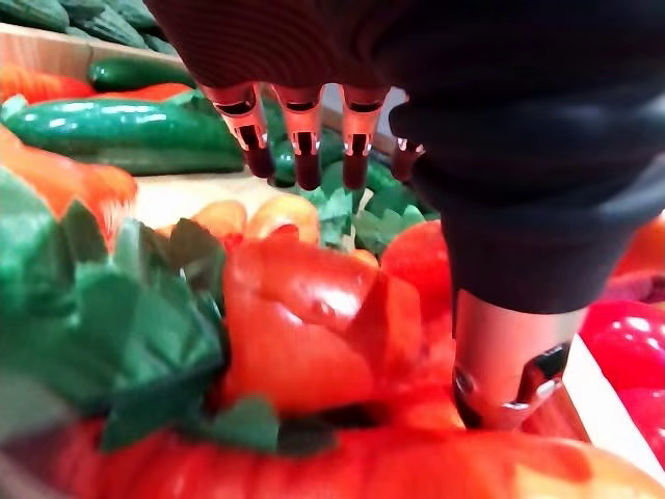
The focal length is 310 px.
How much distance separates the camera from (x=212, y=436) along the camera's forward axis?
0.083m

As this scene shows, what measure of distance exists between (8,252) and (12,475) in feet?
0.178

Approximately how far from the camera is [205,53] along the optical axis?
82mm

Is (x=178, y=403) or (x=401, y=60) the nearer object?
(x=401, y=60)

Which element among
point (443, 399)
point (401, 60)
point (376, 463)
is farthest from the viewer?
point (443, 399)

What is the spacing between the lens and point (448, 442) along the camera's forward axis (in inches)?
2.98

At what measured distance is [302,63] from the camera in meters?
0.082

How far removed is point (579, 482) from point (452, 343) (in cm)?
4.5

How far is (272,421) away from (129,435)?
35 millimetres

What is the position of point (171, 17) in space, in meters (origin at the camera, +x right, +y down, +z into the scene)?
(-0.038, -0.055, 0.071)

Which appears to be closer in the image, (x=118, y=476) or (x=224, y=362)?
(x=118, y=476)

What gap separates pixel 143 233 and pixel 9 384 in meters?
0.054

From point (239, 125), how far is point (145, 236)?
0.197 feet

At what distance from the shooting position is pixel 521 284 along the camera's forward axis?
0.204 feet

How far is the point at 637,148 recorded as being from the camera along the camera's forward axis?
0.147 ft

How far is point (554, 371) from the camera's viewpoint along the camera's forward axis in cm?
7.3

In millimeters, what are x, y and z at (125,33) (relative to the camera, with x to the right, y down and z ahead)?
(-251, -262, 365)

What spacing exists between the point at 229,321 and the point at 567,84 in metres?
0.097

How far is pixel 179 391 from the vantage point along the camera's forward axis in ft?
0.288

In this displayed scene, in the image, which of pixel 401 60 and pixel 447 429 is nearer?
pixel 401 60

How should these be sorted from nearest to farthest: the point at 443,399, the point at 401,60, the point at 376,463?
the point at 401,60 → the point at 376,463 → the point at 443,399

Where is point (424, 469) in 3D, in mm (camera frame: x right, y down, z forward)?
(19, 47, 70)

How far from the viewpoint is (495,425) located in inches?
3.28
